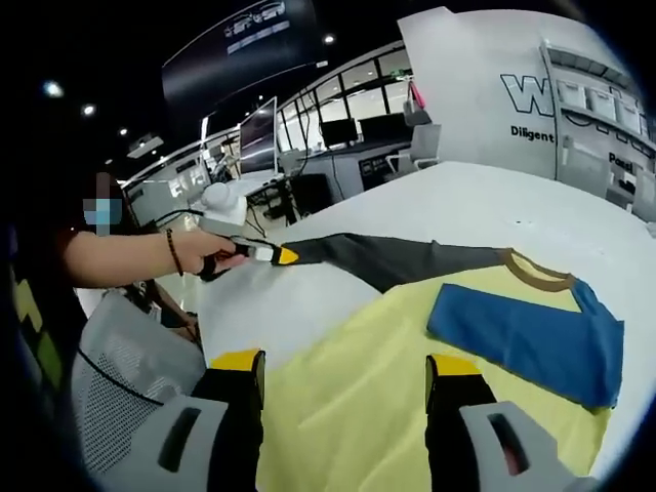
1. how far point (186, 351) from point (408, 421)
I need it in mm.
289 mm.
2. how far point (381, 299) from point (402, 335)
I need it in mm.
57 mm.
3. how far point (330, 196) from point (375, 257)
I need it in mm.
2319 mm.
4. Which sits in front relative to the camera, point (402, 335) or point (217, 366)?
Point (217, 366).
5. Are the camera and point (408, 421) separated by more than 300 mm? Answer yes or no.
No.
